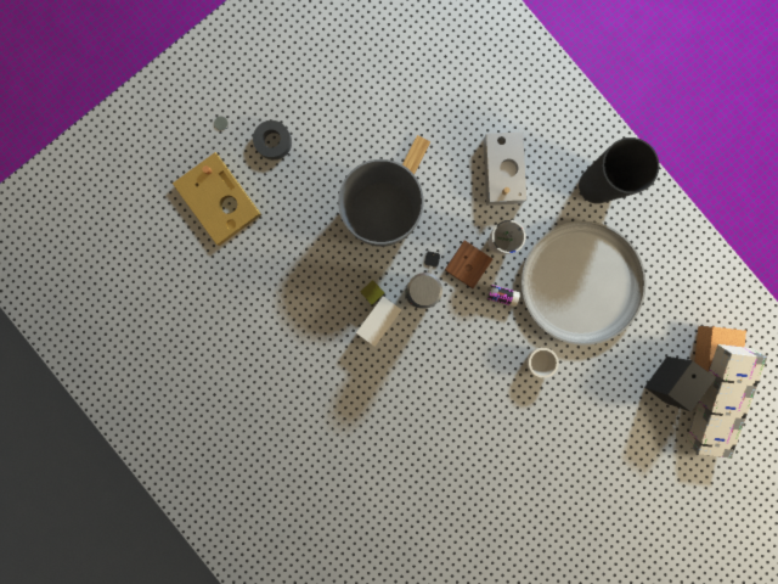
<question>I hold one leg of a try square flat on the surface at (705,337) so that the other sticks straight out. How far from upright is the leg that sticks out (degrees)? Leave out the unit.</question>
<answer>89</answer>
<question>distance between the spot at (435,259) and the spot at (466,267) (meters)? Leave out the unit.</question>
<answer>0.054</answer>
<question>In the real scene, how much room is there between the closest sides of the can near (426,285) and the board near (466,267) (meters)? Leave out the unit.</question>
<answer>0.031</answer>
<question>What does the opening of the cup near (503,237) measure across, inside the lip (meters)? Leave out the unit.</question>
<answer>0.048</answer>
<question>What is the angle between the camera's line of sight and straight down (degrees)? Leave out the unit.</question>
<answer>2</answer>
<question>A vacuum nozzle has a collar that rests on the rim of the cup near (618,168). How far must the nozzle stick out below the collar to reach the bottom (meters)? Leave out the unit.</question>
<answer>0.123</answer>
